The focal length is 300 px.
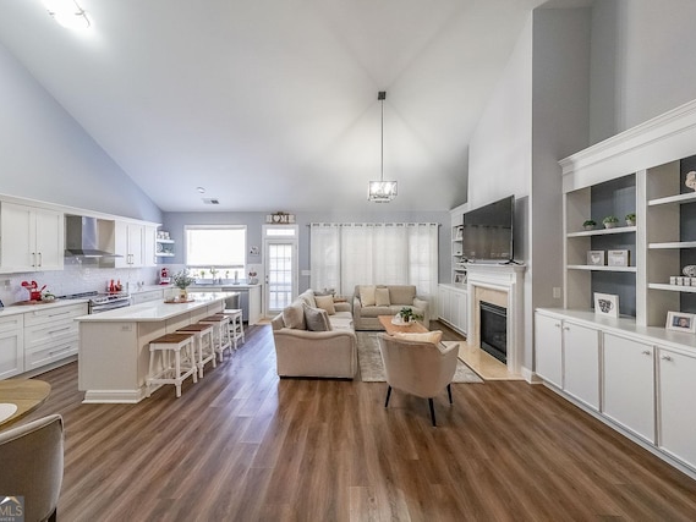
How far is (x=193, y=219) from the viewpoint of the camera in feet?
25.3

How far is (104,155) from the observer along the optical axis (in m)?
5.66

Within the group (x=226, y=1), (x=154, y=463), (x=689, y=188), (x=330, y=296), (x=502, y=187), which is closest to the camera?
(x=154, y=463)

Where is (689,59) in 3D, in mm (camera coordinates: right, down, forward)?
(2944, -1745, 2741)

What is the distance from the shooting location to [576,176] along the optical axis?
3.57 metres

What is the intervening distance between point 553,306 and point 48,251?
685cm

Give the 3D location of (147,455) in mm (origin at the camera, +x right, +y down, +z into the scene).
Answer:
(-1544, 1494, 2283)

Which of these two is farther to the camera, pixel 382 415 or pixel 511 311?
pixel 511 311

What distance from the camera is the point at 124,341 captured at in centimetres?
313

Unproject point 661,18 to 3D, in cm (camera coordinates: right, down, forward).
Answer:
(294, -228, 297)

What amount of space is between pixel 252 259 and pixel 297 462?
601cm

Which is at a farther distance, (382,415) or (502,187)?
(502,187)

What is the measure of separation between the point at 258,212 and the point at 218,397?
5318mm

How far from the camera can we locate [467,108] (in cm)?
497

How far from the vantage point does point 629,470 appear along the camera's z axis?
2.25 meters

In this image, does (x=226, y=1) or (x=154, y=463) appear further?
(x=226, y=1)

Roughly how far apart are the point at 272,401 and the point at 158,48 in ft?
15.2

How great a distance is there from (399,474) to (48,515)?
1879mm

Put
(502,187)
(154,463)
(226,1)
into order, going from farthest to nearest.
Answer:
(502,187)
(226,1)
(154,463)

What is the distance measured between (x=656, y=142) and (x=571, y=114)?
1.26 meters

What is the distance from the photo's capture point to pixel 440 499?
1925 mm

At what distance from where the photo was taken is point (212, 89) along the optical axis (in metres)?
4.48

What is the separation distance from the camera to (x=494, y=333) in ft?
15.3
